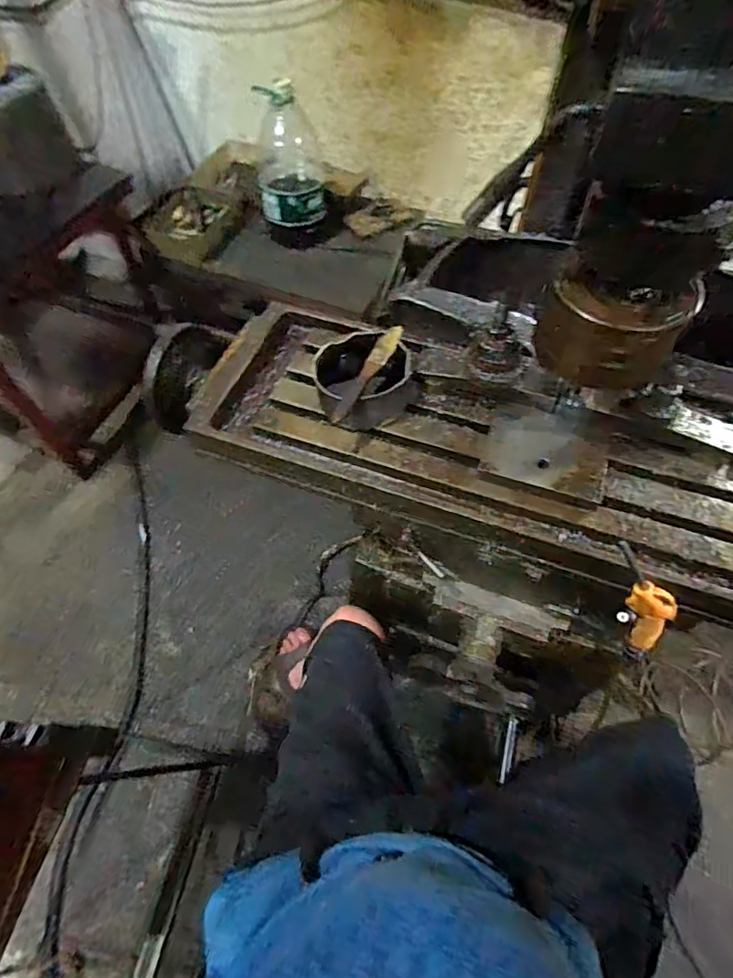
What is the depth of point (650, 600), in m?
0.533
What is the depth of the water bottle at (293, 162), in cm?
135.6
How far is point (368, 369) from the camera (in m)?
0.575
